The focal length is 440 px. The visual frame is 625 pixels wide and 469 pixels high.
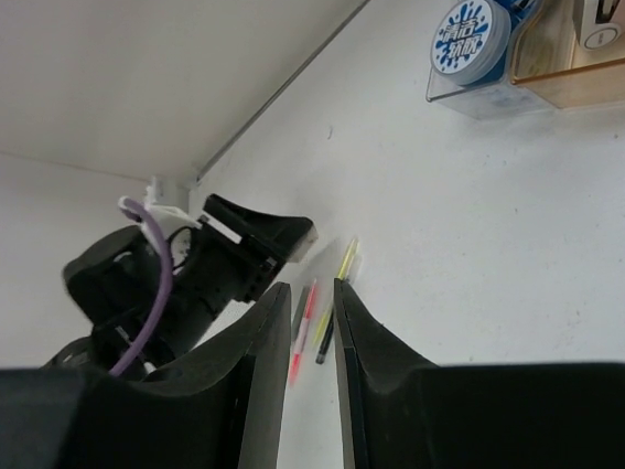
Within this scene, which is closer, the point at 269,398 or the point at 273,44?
the point at 269,398

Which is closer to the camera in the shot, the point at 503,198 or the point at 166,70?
the point at 503,198

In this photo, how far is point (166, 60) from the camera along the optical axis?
0.672 m

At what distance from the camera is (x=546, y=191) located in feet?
1.098

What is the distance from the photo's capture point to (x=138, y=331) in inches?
13.78

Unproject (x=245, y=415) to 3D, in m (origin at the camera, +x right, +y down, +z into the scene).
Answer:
(-0.013, 0.035, 0.084)

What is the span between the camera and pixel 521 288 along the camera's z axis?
13.33 inches

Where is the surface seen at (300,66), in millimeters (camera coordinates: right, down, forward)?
(-19, -269, 698)

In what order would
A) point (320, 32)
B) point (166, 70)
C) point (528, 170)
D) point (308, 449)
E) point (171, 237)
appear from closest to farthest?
point (528, 170) < point (171, 237) < point (308, 449) < point (320, 32) < point (166, 70)

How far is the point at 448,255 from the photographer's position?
0.401 meters

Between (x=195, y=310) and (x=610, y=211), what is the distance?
0.331 meters

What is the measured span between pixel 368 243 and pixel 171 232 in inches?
8.34

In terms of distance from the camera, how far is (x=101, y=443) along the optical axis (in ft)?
0.131

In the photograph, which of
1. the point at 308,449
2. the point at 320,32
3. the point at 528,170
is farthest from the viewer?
the point at 320,32

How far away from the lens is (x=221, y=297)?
1.324 ft

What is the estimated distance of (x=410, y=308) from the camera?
428 millimetres

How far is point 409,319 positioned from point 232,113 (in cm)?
54.3

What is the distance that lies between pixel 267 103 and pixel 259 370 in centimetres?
72.6

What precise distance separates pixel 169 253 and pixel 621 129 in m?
0.353

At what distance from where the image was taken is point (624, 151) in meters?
0.293

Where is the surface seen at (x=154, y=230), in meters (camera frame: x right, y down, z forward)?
(-0.128, -0.004, 0.359)

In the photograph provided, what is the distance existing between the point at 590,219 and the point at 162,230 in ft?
1.138

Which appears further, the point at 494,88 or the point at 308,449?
the point at 308,449
